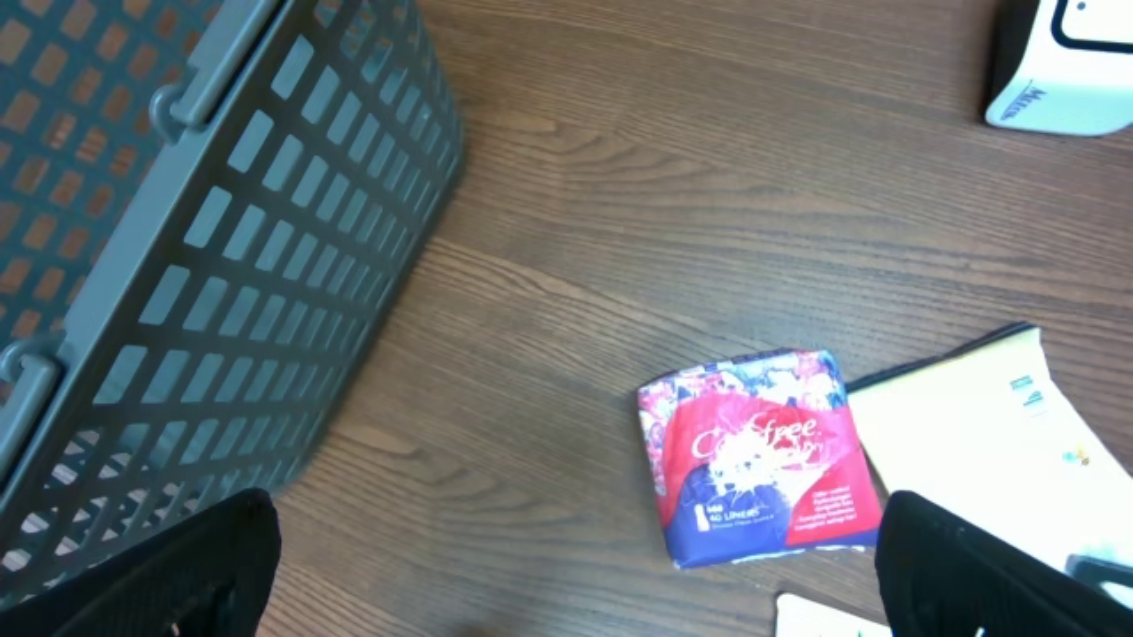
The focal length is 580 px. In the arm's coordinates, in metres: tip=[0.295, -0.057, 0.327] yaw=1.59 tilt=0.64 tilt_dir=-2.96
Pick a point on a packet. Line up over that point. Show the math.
Packet: pixel (753, 448)
Going straight down, the gripper lands at: (619, 444)
Offset right in the image ≈ 0.084 m
Offset up in the image ≈ 0.001 m
Image right, in the arm's axes = (cos(yaw), sin(yaw)) = (cos(1.59), sin(1.59)) = (-0.019, 1.000)
Image up, in the arm's axes = (-sin(yaw), cos(yaw)) = (-1.000, -0.019)
Move = offset right · image right + offset up · image up = 0.084 · (-0.019, 1.000) + 0.001 · (-1.000, -0.019) = (-0.003, 0.084) m
Target = tip + move = (0.295, -0.057) + (-0.003, 0.084) = (0.292, 0.027) m
Distance to move = √((-0.003)² + 0.084²) = 0.084 m
Already lined up (within 0.02 m)? 0.084 ≥ 0.02, so no
